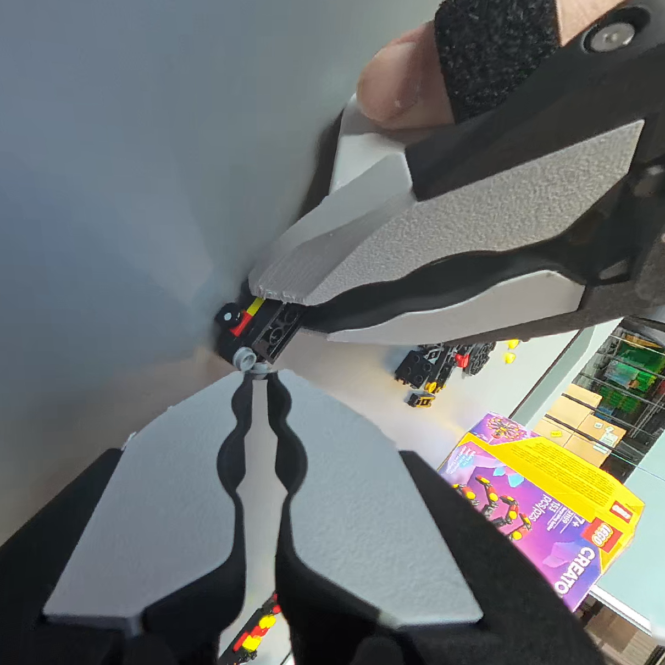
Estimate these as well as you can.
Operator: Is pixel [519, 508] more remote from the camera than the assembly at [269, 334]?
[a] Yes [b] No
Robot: a
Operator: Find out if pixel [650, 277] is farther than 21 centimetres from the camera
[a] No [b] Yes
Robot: a
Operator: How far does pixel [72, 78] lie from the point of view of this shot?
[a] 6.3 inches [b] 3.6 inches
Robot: b
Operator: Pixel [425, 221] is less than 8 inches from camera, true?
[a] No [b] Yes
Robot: b
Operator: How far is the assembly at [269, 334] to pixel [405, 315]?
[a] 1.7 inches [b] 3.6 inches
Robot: a
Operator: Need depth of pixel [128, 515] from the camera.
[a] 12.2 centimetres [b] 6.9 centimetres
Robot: b
